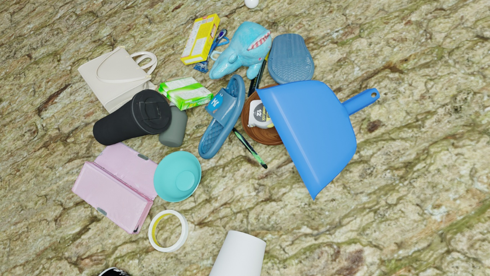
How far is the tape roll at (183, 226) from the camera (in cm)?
80.5
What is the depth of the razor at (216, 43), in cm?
94.9
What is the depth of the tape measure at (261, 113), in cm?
76.3
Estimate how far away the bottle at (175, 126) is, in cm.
88.4
